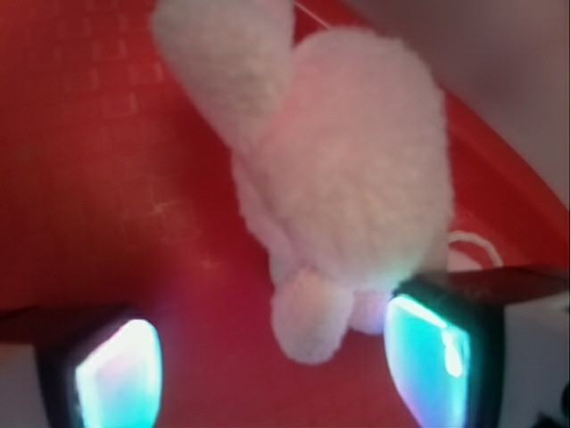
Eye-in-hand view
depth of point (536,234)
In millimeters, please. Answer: 97 millimeters
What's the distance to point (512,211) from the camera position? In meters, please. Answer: 0.10 meters
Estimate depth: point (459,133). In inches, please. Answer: 4 inches
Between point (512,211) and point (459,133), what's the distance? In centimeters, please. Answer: 3 centimeters
